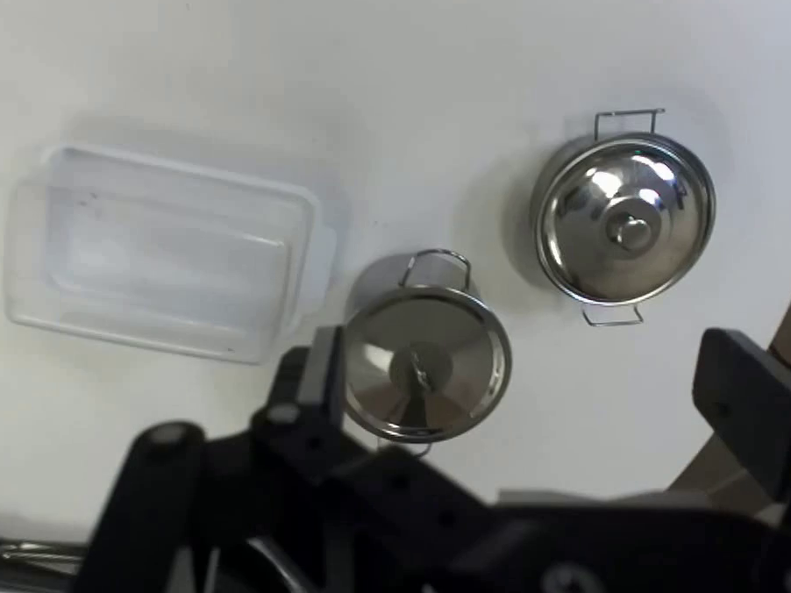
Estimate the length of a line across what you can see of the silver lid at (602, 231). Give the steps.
Actual size ≈ 10.0 cm
Edge pixels: (551, 280), (689, 150)
Apparent size = √((689 − 551)² + (280 − 150)²) = 190 px
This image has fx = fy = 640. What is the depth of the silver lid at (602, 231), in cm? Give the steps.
Depth = focal length × actual size ÷ apparent size = 640 × 10.0 ÷ 190 = 33.7 cm
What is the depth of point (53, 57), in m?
0.37
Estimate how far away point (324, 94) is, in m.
0.37
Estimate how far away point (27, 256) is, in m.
0.40
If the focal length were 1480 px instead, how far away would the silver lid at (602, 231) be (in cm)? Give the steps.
Depth = focal length × actual size ÷ apparent size = 1480 × 10.0 ÷ 190 = 77.9 cm
